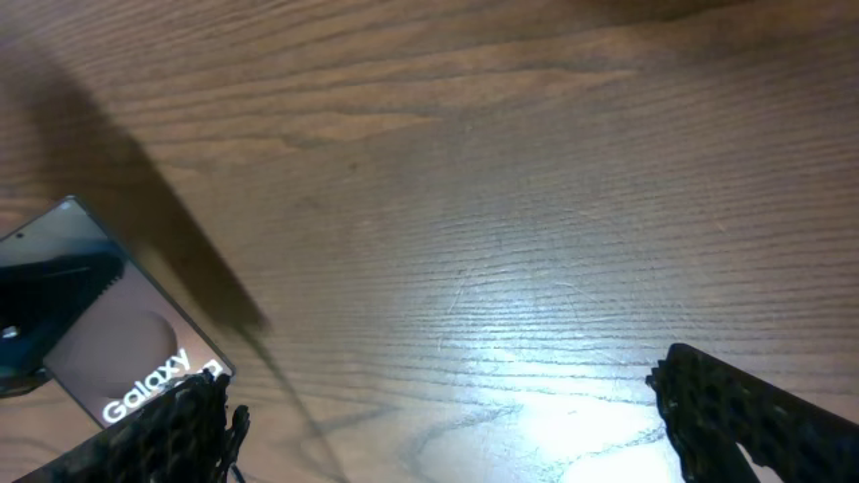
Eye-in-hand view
Query: Please say if the phone is on the left or right of the tool.
Result: Left.
Query: After going 25 centimetres forward, am I still short of the phone?
Result: No.
